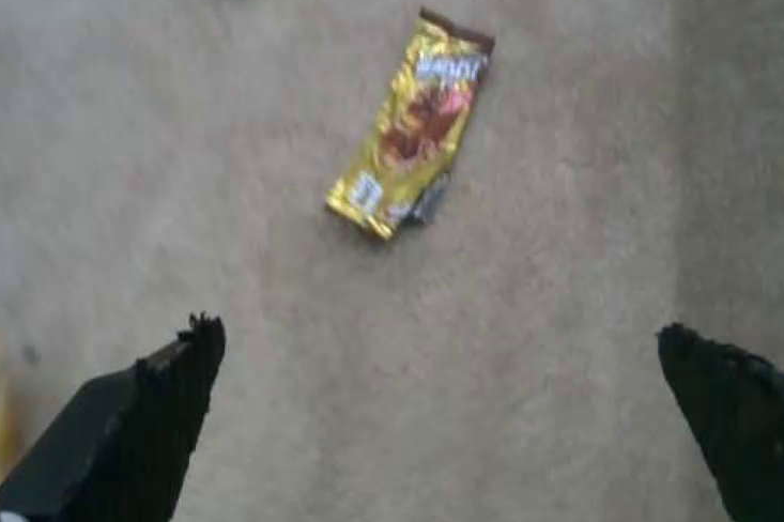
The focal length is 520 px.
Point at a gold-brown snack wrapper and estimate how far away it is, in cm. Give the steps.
Position in the image: (412, 126)
Edge pixels: (367, 230), (468, 29)
Apparent size = sqrt((468 - 367)^2 + (230 - 29)^2) = 225 px
Physical size: about 19.6 cm
Distance from the camera = focal length * physical size / apparent size = 520 * 19.6 / 225 = 45.3 cm
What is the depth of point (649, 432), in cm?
33.3
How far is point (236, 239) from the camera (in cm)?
40.9
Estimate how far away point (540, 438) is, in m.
0.33
